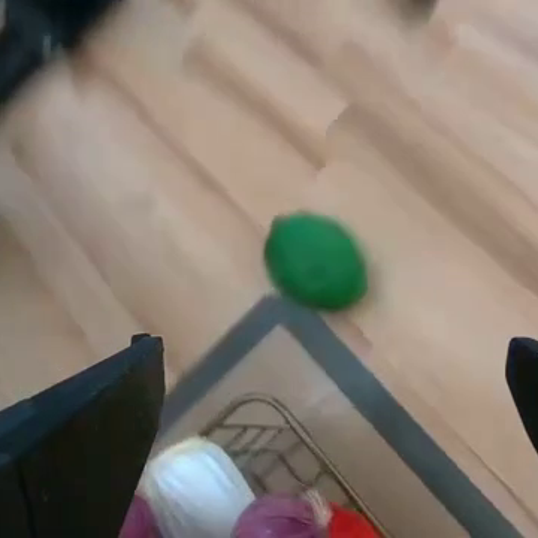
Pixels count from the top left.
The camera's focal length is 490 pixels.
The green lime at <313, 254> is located 24.5 centimetres from the end effector's fingertips.
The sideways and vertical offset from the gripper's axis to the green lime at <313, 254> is 0.1 centimetres left and 5.5 centimetres down.
